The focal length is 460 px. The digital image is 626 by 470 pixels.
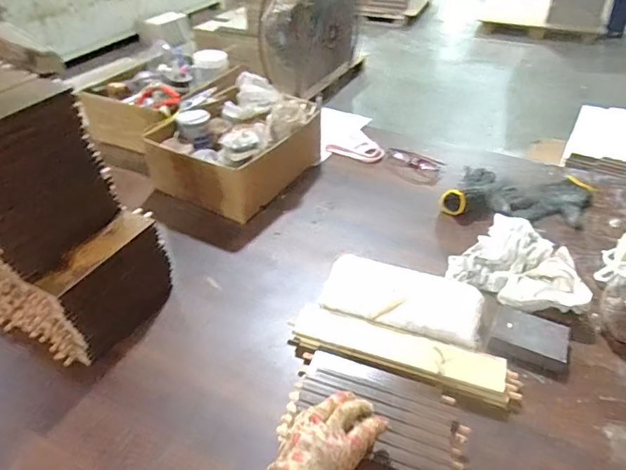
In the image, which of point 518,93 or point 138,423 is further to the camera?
point 518,93

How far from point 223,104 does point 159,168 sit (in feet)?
0.676

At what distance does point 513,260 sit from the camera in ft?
2.508

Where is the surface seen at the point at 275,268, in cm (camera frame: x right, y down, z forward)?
(-6.4, 5.7, 79.4)

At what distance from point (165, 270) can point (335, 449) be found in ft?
1.348

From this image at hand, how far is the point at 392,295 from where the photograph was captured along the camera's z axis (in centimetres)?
66.6

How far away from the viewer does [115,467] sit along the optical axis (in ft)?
1.785

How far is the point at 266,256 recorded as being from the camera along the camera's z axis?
2.682 feet

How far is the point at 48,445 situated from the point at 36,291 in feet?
0.608

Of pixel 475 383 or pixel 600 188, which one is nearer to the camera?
pixel 475 383

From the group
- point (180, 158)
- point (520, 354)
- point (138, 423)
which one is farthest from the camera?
point (180, 158)

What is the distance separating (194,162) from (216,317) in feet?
1.010

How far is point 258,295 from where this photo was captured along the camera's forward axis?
29.45 inches

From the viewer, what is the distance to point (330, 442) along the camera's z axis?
0.435m

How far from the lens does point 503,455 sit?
54.4 cm

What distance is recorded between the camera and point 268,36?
133.1cm

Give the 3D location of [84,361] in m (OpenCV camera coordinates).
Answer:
(-0.313, 0.174, 0.635)

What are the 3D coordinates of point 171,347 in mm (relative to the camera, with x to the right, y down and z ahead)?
(-205, 164, 672)

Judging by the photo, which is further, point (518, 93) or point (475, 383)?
point (518, 93)

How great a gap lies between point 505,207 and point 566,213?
0.114 m

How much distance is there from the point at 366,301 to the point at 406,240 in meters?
0.229

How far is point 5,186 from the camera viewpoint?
0.538 meters

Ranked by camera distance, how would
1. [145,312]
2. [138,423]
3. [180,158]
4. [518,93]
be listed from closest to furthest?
[138,423], [145,312], [180,158], [518,93]
